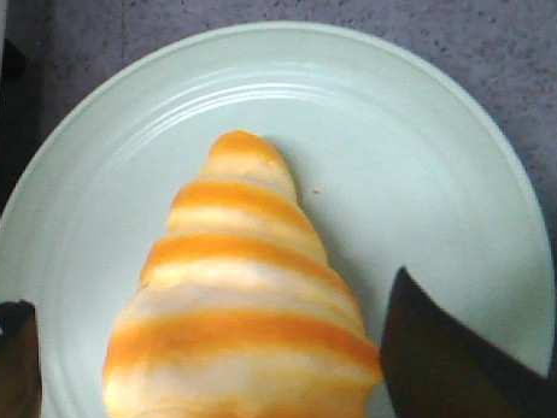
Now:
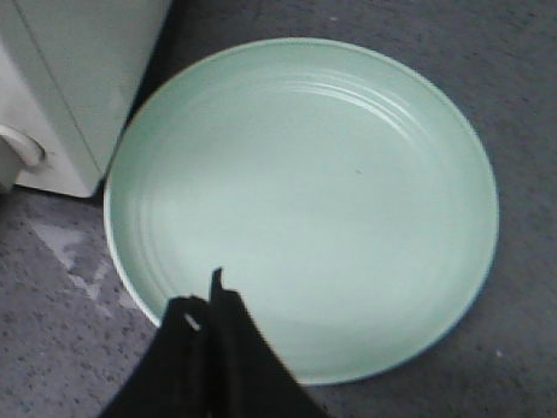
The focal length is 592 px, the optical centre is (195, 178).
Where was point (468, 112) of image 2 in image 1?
[427, 49]
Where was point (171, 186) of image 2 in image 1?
[79, 318]
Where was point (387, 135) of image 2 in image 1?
[329, 129]
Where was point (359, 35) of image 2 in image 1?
[252, 14]
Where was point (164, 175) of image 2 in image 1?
[65, 307]
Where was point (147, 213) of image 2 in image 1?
[56, 373]
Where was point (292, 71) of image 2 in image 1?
[177, 100]
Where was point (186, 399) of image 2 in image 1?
on the gripper
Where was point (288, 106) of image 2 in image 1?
[191, 146]
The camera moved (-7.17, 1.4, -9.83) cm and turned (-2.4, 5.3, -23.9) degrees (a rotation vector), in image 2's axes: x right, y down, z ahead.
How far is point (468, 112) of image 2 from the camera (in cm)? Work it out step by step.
Same point in image 1: (427, 49)
Lens distortion: small
Without the rotation = (427, 49) rotated by (2.4, -5.3, 23.9) degrees = (405, 120)
Shift in x = 405 − 468 = -63 px
Pixels from centre = 405 − 195 = 210 px
Depth = (focal length × move right − pixels from centre × move ahead) / shift = (592 × (-7.17) − 210 × (-9.83)) / (-63) = (-4244.64 − (-2064.3)) / (-63) = -2180.34 / (-63) = 34.6 cm
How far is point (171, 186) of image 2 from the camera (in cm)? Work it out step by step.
Same point in image 1: (79, 318)
Lens distortion: small
Without the rotation = (79, 318) rotated by (2.4, -5.3, 23.9) degrees = (-20, 225)
Shift in x = -20 − 171 = -191 px
Pixels from centre = -20 − 195 = -215 px
Depth = (focal length × move right − pixels from centre × move ahead) / shift = (592 × (-7.17) − (-215) × (-9.83)) / (-191) = (-4244.64 − 2113.45) / (-191) = -6358.09 / (-191) = 33.3 cm
